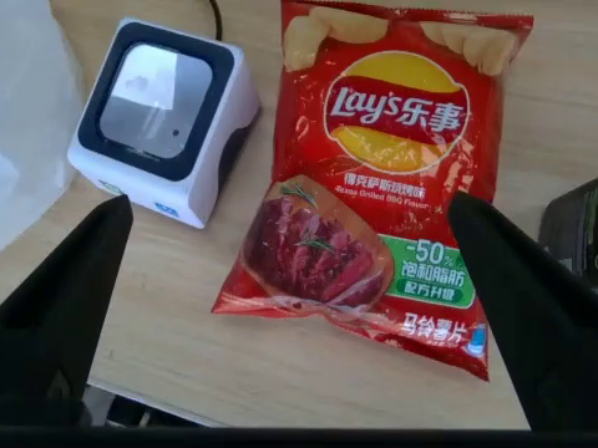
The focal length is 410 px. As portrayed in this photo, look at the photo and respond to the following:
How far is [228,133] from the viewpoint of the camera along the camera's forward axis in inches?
10.80

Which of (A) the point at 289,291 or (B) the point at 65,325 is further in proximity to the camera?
(A) the point at 289,291

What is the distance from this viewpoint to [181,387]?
280mm

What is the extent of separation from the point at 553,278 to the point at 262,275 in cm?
17.0

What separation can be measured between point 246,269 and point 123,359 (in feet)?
0.404

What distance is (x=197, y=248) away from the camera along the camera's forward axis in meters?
0.297

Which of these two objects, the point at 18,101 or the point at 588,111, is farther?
the point at 588,111

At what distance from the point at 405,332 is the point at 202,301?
13.9cm

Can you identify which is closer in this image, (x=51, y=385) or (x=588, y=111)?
(x=51, y=385)

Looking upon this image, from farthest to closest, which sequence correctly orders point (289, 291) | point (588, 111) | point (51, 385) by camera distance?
point (588, 111), point (289, 291), point (51, 385)

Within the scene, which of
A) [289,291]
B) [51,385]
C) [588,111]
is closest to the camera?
[51,385]

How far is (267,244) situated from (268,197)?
3.0cm

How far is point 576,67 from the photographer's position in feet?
1.056

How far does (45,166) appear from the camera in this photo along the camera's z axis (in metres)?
0.270

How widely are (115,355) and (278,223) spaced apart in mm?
159

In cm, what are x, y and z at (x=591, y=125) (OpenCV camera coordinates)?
(20.9, -7.1, 31.2)

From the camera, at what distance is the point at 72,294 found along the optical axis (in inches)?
3.19

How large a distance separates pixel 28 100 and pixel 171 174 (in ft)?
0.353

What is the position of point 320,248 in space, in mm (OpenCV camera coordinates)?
(12, 14, 239)

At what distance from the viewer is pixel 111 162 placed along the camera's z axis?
0.254 metres

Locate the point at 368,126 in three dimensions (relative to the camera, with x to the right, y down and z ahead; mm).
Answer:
(41, -58, 248)

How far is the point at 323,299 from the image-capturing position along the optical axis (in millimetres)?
238

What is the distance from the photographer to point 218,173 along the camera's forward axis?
0.929ft
